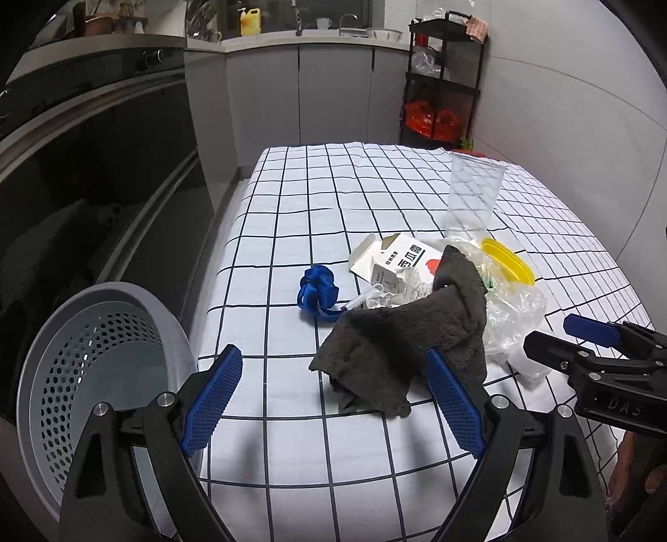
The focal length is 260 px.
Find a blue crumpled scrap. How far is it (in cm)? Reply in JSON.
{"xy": [317, 287], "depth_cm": 19.3}
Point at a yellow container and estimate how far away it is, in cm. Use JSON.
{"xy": [508, 260], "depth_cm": 24.5}
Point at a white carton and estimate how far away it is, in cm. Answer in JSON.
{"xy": [397, 259], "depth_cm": 21.3}
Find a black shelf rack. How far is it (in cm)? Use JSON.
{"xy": [442, 83], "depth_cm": 70.5}
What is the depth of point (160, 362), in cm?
26.6
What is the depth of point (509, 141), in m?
0.664
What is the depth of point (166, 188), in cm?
53.4
